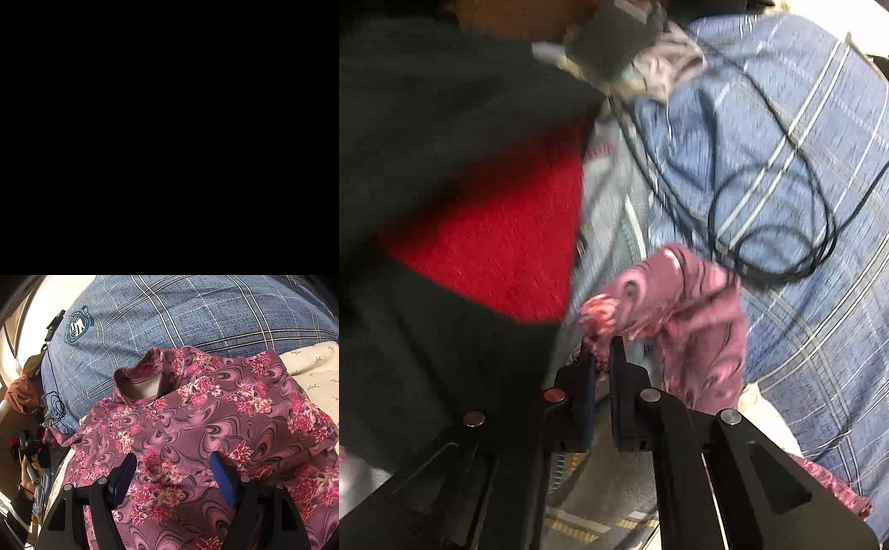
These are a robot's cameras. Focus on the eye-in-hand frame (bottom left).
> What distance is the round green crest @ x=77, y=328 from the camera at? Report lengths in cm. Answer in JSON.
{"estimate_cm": 22.2}
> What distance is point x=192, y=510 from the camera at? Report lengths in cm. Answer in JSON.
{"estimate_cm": 8.5}
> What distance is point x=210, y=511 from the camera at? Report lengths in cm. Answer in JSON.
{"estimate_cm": 7.9}
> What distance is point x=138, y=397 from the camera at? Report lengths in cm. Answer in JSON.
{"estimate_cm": 21.4}
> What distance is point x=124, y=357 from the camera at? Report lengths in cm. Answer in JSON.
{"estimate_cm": 23.3}
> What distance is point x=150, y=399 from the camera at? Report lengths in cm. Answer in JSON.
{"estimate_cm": 20.7}
